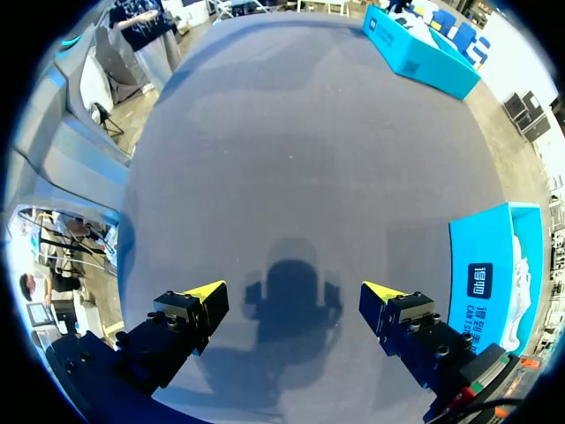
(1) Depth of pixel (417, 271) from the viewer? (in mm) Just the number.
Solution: 239
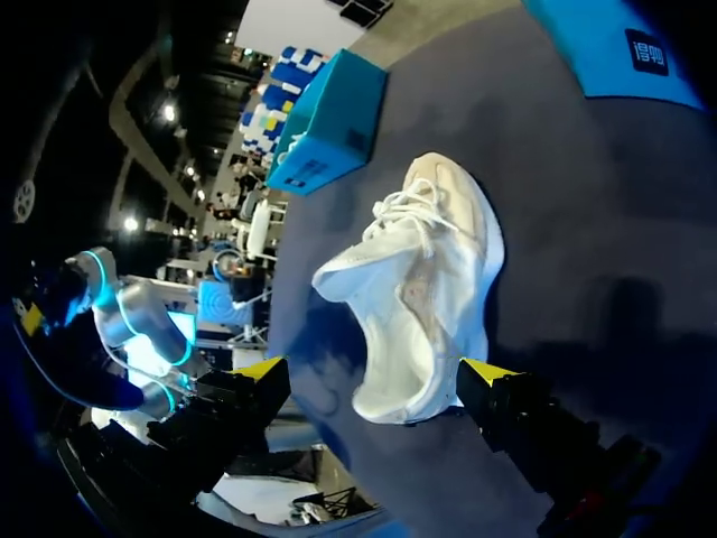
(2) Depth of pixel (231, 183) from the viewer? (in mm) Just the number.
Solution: 5148
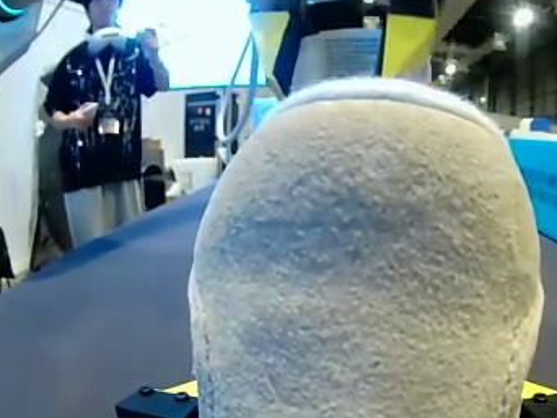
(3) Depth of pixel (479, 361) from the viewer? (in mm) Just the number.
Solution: 45
